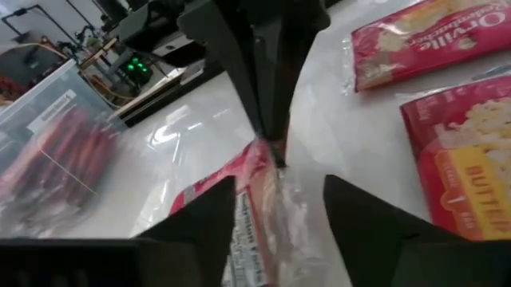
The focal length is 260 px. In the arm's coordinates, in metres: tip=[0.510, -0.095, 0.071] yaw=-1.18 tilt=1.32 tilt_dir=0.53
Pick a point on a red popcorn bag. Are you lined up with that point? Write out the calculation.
Red popcorn bag: at (441, 33)
Where the gripper would land if it went straight down: (326, 251)
Error right in the image ≈ 0.133 m
Error up in the image ≈ 0.138 m
Image right, in the arm's axes = (cos(yaw), sin(yaw)) = (cos(-1.18), sin(-1.18)) = (0.381, -0.925)
Image up, in the arm's axes = (-sin(yaw), cos(yaw)) = (0.925, 0.381)
Move = error right * image right + error up * image up = 0.133 * (0.381, -0.925) + 0.138 * (0.925, 0.381) = (0.178, -0.070) m
New position = tip + move = (0.510, -0.095) + (0.178, -0.070) = (0.688, -0.165) m
Distance to move = sqrt(0.178^2 + (-0.070)^2) = 0.191 m
Lined up (within 0.02 m)? 0.191 >= 0.02, so no
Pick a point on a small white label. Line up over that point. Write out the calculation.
Small white label: at (52, 112)
Where the gripper would land if it went straight down: (326, 251)
Error right in the image ≈ -0.298 m
Error up in the image ≈ 0.234 m
Image right, in the arm's axes = (cos(yaw), sin(yaw)) = (cos(-1.18), sin(-1.18)) = (0.381, -0.925)
Image up, in the arm's axes = (-sin(yaw), cos(yaw)) = (0.925, 0.381)
Move = error right * image right + error up * image up = -0.298 * (0.381, -0.925) + 0.234 * (0.925, 0.381) = (0.103, 0.365) m
New position = tip + move = (0.510, -0.095) + (0.103, 0.365) = (0.613, 0.270) m
Distance to move = sqrt(0.103^2 + 0.365^2) = 0.379 m
Already lined up (within 0.02 m)? 0.379 >= 0.02, so no
